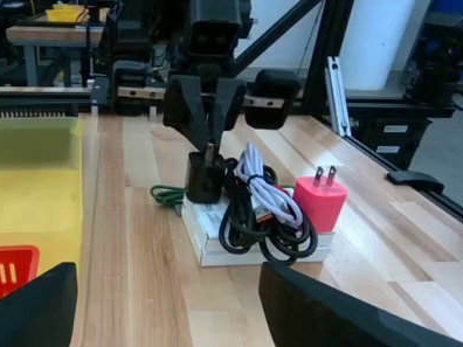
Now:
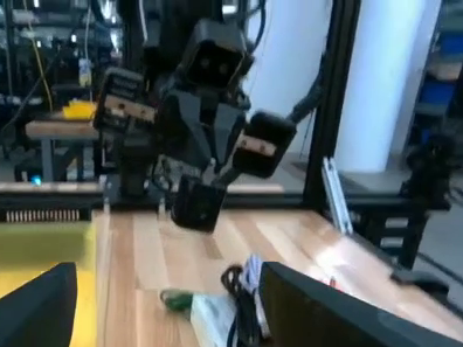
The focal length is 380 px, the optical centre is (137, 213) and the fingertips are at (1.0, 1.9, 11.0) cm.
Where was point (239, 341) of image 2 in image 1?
[231, 230]
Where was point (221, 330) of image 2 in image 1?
[213, 220]
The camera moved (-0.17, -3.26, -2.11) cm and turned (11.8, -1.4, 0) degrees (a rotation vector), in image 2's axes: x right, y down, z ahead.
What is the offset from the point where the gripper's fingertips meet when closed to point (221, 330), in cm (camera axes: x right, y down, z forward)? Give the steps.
Same point in image 1: (213, 220)
Lens distortion: small
Corrected for the turn = (213, 220) rotated by (-11.8, 1.4, 0) degrees = (225, 300)
Parallax in y = 300 - 330 = -30 px
Pixels from centre = 300 - 213 = 87 px
Depth = (focal length * move down - pixels from centre * move ahead) / parallax = (380 * (-3.26) - 87 * (-2.11)) / (-30) = (-1238.8 - (-183.57)) / (-30) = -1055.23 / (-30) = 35.2 cm
Right of the camera = (x - centre x) * depth / focal length = (221 - 137) * 35.2 / 380 = 7.8 cm
Down from the camera = (y - centre y) * depth / focal length = (330 - 213) * 35.2 / 380 = 10.8 cm
From the fingertips = (right, down, depth) - fingertips = (7.8, 10.8, 35.2) - (1.0, 1.9, 11.0) = (6.8, 8.9, 24.2) cm
Between the fingers? no
